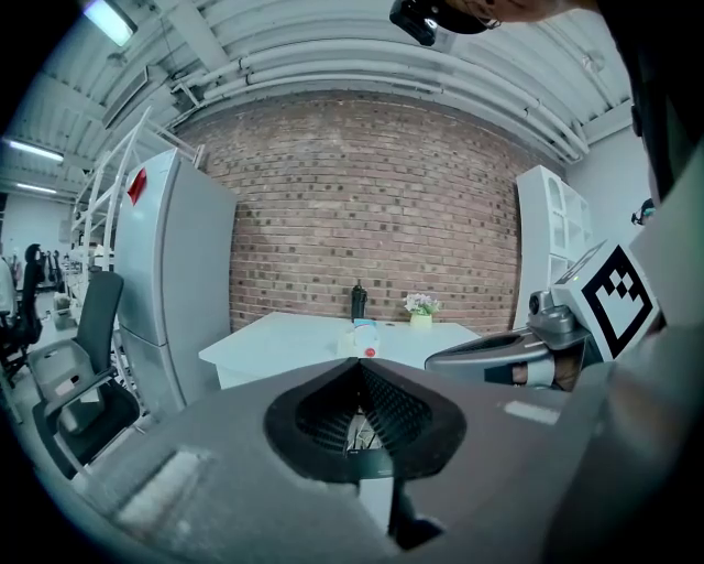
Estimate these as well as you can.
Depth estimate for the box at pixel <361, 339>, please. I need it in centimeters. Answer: ~51cm
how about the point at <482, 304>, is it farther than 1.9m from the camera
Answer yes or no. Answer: No
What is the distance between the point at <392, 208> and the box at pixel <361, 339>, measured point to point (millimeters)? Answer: ~805mm
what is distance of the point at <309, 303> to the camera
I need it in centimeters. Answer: ~100cm
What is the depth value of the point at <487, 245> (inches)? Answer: ~39in
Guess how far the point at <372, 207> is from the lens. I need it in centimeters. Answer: ~97cm
